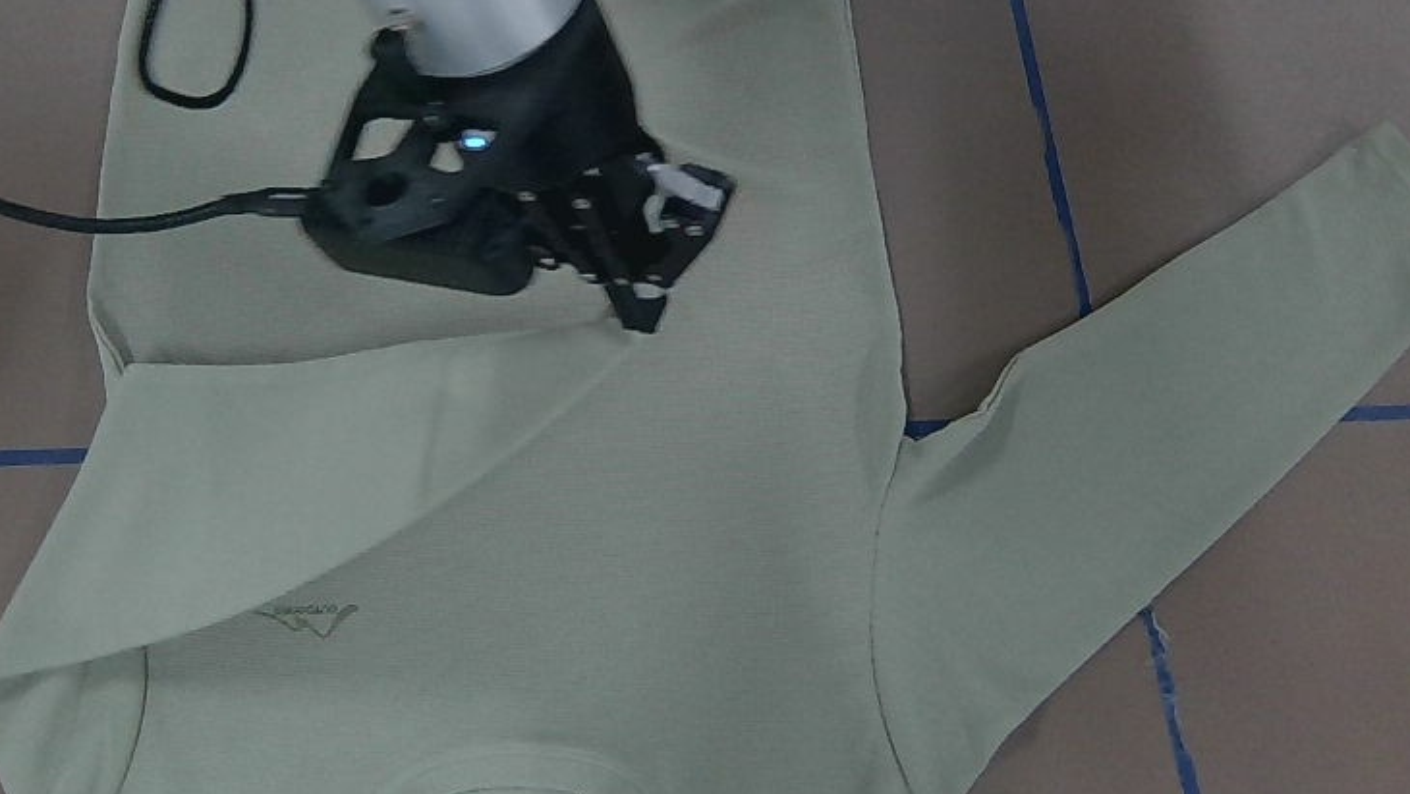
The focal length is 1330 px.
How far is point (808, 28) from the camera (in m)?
0.972
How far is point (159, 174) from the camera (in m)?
0.896
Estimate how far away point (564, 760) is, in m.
0.752
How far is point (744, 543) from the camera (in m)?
0.811
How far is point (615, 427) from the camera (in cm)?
83.7
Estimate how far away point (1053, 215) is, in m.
0.922
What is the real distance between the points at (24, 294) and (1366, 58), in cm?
96.7
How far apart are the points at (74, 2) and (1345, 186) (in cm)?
90.9
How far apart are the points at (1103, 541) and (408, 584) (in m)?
0.426
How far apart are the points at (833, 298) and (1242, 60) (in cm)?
37.5
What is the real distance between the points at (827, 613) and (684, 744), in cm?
11.6
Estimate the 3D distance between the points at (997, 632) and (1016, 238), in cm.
27.0
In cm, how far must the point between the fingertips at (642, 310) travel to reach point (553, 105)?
16.5
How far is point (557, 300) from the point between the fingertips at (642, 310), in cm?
27.3
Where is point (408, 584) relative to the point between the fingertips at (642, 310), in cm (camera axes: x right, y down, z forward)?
-13.0, 16.9, 19.0
